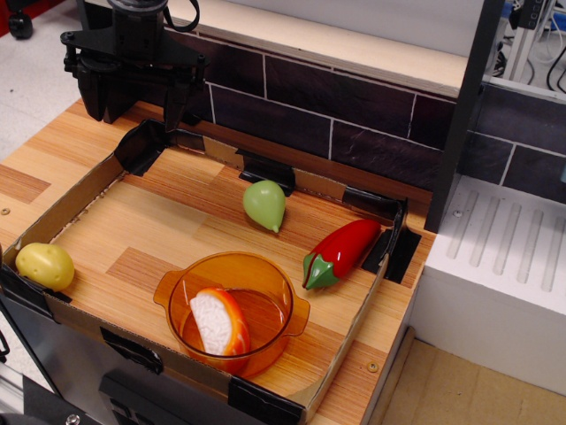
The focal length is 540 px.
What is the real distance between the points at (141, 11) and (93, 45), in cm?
5.9
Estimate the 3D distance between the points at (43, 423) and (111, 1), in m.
0.246
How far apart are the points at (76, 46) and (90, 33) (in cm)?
1.7
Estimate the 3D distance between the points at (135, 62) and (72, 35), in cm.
4.9
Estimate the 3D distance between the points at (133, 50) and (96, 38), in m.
0.033
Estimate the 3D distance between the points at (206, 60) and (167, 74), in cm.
3.3
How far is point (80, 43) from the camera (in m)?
0.374
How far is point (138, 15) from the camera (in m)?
0.340
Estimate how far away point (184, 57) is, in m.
0.387
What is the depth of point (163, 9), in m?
0.348
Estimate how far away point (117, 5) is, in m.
0.336
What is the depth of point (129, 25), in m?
0.355
